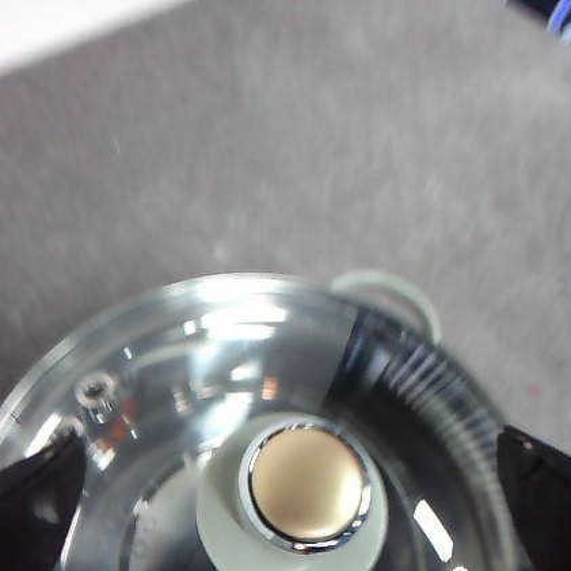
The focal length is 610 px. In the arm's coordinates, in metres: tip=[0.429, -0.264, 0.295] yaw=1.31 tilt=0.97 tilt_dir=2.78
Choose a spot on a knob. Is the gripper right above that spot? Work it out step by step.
Knob: pixel (308, 487)
Going straight down, the gripper lands at: (252, 567)
Gap right in the picture ~ 0.016 m
Gap up in the picture ~ 0.021 m
Picture right, in the arm's axes = (cos(yaw), sin(yaw)) = (cos(1.31), sin(1.31)) = (0.258, 0.966)
Picture up, in the arm's axes = (-sin(yaw), cos(yaw)) = (-0.966, 0.258)
Move = gap right * picture right + gap up * picture up = 0.016 * (0.258, 0.966) + 0.021 * (-0.966, 0.258) = (-0.016, 0.021) m
Goal = tip + move = (0.429, -0.264) + (-0.016, 0.021) = (0.413, -0.243) m
Distance to move = sqrt((-0.016)**2 + 0.021**2) = 0.026 m
Lined up (within 0.02 m)? 0.026 >= 0.02, so no
